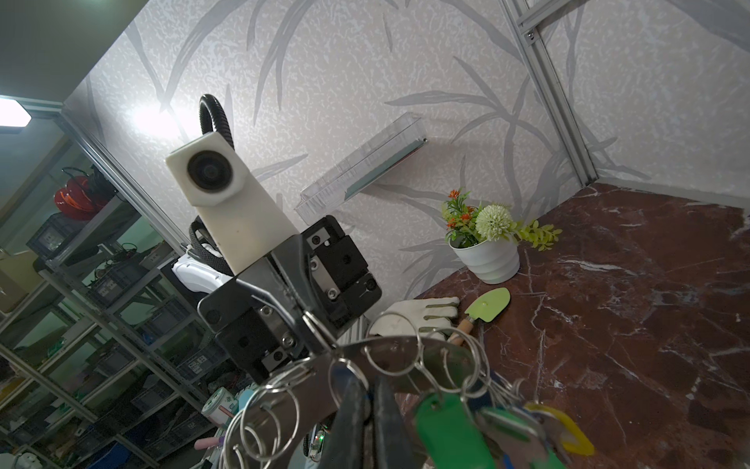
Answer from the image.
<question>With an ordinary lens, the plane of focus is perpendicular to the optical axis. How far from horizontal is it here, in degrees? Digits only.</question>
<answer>74</answer>
